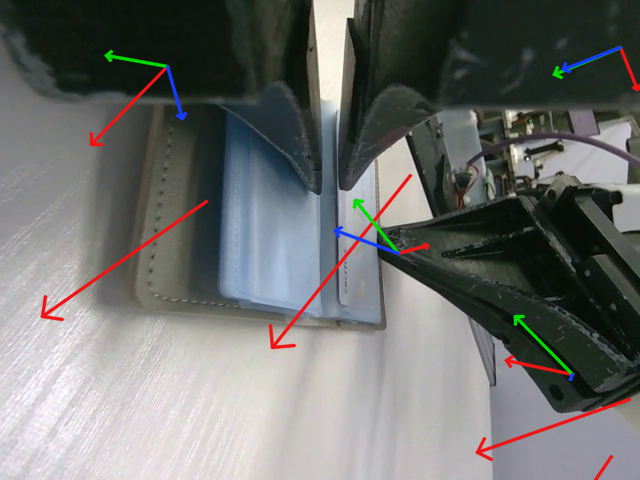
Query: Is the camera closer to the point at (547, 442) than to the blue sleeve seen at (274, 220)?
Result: Nope
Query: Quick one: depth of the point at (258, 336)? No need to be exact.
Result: I'd say 125 mm.
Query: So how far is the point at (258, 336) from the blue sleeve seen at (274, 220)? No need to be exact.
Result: About 38 mm apart.
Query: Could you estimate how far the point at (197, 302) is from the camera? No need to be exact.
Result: Around 98 mm.
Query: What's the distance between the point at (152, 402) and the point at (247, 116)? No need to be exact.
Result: That's roughly 67 mm.
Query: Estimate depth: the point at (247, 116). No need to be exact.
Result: Close to 81 mm.
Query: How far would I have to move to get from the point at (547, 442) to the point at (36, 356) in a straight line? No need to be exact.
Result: About 676 mm apart.
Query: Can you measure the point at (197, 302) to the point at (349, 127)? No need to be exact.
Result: It's about 56 mm.
